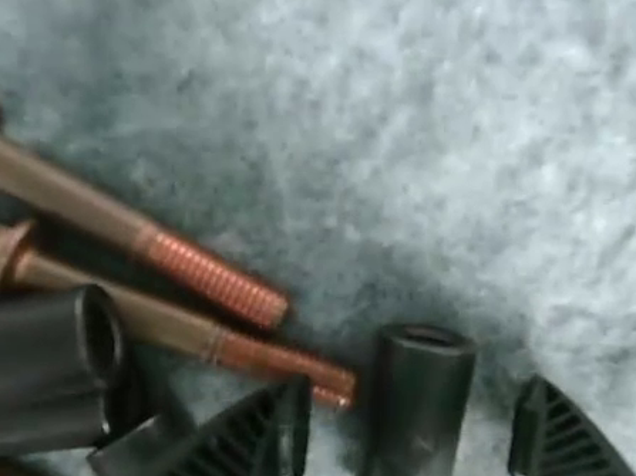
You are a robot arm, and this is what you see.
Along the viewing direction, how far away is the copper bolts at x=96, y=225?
4.4 inches.

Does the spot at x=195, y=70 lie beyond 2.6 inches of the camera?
Yep.

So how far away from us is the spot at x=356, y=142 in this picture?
4.5 inches.

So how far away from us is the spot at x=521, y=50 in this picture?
4.3 inches.

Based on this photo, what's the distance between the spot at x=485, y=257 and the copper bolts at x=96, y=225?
2.7 inches.

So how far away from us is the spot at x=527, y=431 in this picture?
4.0 inches.

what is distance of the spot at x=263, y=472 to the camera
3.9 inches.

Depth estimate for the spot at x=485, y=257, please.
4.5 inches.

